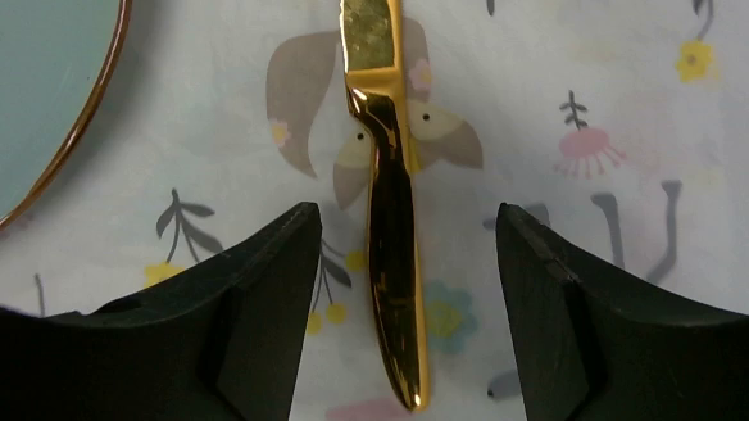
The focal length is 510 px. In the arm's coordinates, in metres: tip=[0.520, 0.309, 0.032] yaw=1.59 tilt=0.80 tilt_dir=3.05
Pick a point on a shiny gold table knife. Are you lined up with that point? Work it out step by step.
Shiny gold table knife: at (372, 28)
Spot straight below the gripper: (401, 204)
Offset right in the image ≈ -0.009 m
Offset up in the image ≈ 0.055 m
Image right, in the arm's axes = (cos(yaw), sin(yaw)) = (cos(1.59), sin(1.59)) = (-0.019, 1.000)
Image up, in the arm's axes = (-sin(yaw), cos(yaw)) = (-1.000, -0.019)
Move = offset right * image right + offset up * image up = -0.009 * (-0.019, 1.000) + 0.055 * (-1.000, -0.019) = (-0.055, -0.010) m
New position = tip + move = (0.520, 0.309) + (-0.055, -0.010) = (0.465, 0.299) m
Distance to move = sqrt((-0.055)^2 + (-0.010)^2) = 0.056 m
Lined up (within 0.02 m)? 0.056 >= 0.02, so no
